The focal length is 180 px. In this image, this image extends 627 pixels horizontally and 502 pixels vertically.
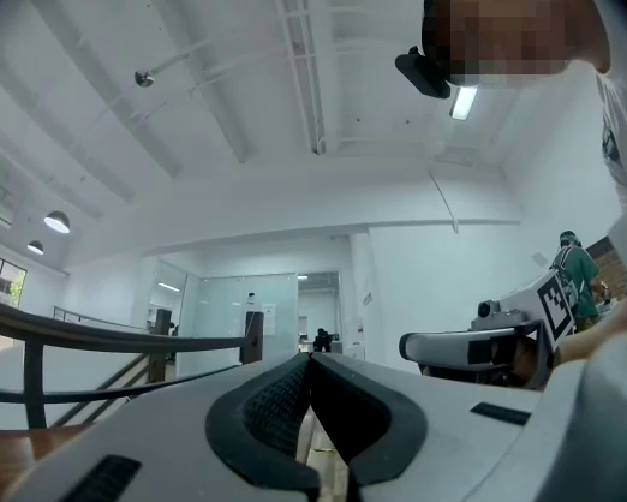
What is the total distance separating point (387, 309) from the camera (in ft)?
6.05

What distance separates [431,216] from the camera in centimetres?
217.8

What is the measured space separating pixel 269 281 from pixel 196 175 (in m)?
2.82

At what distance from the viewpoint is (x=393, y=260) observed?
206.4cm

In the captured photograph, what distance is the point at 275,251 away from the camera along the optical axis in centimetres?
446.1

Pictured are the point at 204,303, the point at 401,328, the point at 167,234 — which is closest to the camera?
the point at 401,328

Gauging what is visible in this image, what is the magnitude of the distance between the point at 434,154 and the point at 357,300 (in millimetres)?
3090

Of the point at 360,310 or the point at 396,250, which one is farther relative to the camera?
the point at 360,310

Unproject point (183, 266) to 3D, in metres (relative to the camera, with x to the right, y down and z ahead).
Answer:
(-3.118, 0.312, 3.769)

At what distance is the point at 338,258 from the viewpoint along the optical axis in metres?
4.30

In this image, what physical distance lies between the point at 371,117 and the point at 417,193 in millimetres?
1344

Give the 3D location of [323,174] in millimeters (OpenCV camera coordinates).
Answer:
(157, -1165, 2677)

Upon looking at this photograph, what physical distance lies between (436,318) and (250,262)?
4.02m

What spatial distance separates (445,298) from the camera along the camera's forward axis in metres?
1.83

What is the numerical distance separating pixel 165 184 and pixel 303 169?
3.05 m

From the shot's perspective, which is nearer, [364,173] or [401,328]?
[401,328]

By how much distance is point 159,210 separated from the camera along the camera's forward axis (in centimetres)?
287.8

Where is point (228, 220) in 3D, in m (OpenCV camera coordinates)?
(-1.232, -0.463, 2.501)

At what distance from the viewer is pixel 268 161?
2.97m

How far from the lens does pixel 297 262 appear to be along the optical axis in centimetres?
432.1

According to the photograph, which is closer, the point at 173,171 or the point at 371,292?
the point at 371,292

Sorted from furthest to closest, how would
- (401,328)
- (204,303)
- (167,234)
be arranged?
(204,303) > (167,234) > (401,328)

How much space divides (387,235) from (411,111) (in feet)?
6.55
